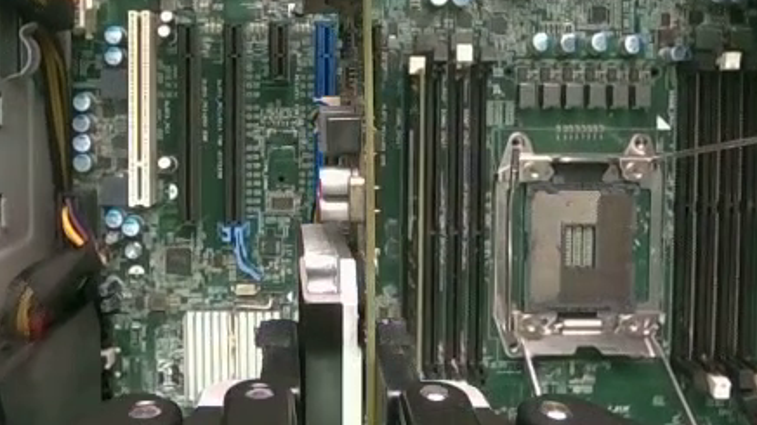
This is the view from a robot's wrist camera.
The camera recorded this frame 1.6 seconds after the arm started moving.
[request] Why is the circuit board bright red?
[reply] It isn't red; it's green.
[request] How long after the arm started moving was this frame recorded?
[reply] 1.6 seconds
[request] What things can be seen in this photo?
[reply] A green circuit board with a CPU socket, long memory slots, expansion slots, a silver heatsink, capacitors, cables and dark gripper parts.
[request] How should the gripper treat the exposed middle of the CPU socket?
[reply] Avoid touching it
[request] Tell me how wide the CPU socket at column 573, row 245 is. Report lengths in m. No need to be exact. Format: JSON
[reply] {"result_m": 0.08}
